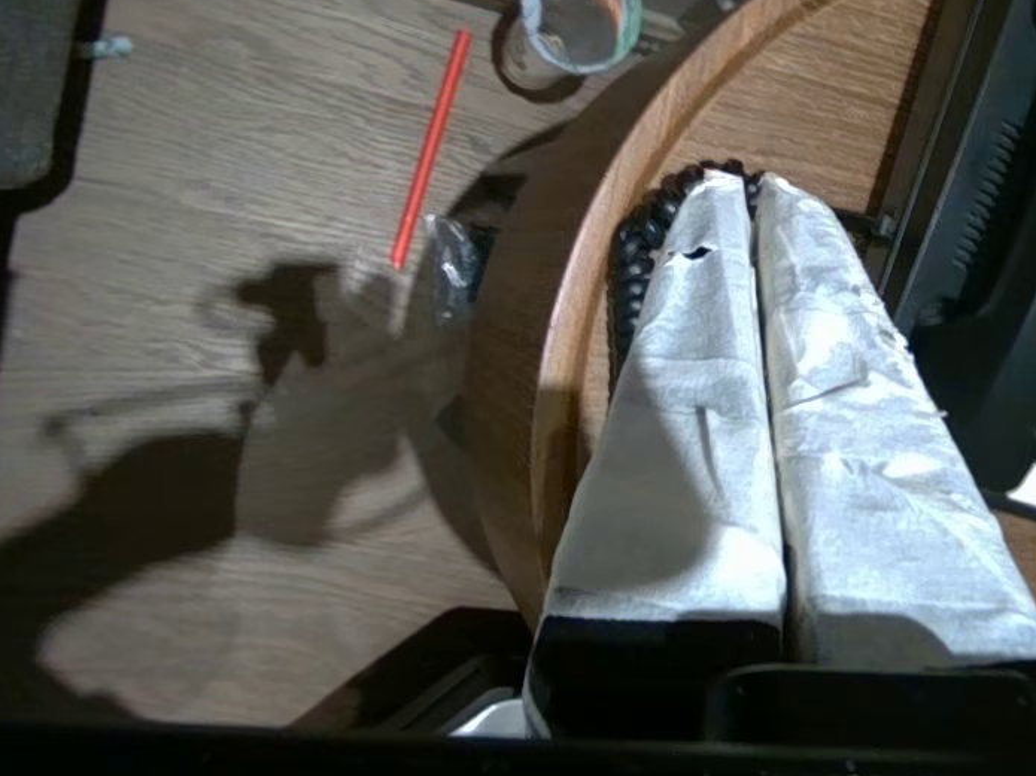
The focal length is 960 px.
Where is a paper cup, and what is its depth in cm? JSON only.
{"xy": [579, 18], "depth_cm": 76.5}
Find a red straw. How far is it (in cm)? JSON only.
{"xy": [431, 149], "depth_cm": 90.0}
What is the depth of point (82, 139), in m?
0.80
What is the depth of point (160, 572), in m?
0.82
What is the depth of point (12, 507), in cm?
78.4
